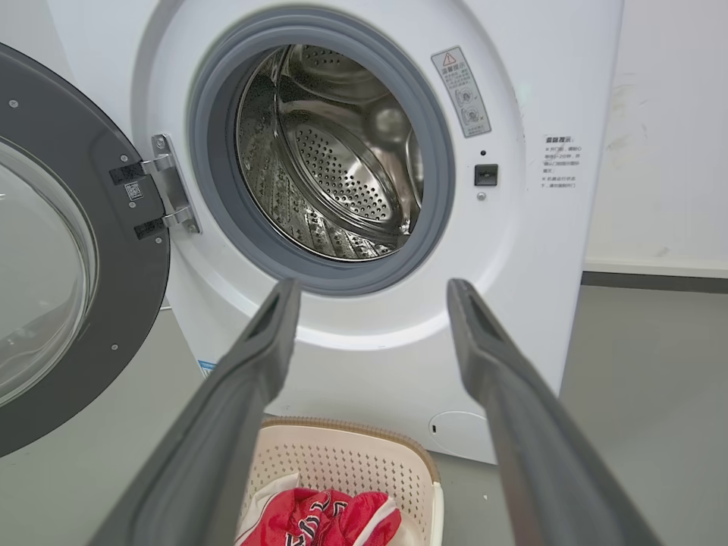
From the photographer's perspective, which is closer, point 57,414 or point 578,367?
point 57,414

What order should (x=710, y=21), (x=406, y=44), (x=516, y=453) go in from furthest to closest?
(x=710, y=21) > (x=406, y=44) > (x=516, y=453)

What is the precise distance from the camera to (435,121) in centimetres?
36.4

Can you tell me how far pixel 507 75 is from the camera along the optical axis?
0.312 metres

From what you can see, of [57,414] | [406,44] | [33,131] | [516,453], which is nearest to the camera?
[516,453]

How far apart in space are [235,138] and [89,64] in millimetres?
184

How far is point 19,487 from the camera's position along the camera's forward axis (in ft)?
2.227

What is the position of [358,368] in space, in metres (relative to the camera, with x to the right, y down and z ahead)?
(-0.009, 0.142, 0.558)

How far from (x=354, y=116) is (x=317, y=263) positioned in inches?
14.73

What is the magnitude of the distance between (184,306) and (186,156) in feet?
0.836

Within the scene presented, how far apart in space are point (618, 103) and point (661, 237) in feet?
1.087

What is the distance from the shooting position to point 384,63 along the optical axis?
352 mm

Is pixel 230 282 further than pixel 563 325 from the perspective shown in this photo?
Yes

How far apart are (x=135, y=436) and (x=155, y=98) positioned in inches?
25.72

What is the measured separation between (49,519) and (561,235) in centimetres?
89.8

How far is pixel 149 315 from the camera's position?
508mm

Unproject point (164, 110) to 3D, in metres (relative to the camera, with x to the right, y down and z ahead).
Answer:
(-0.250, -0.205, 0.466)

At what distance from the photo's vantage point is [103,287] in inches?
17.98

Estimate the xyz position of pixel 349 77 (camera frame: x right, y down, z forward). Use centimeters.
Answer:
(-2.9, -37.7, 71.6)

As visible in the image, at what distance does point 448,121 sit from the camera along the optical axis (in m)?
0.362

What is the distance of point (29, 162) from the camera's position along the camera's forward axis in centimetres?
38.0

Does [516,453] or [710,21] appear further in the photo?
[710,21]

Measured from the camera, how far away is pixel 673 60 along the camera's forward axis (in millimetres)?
692
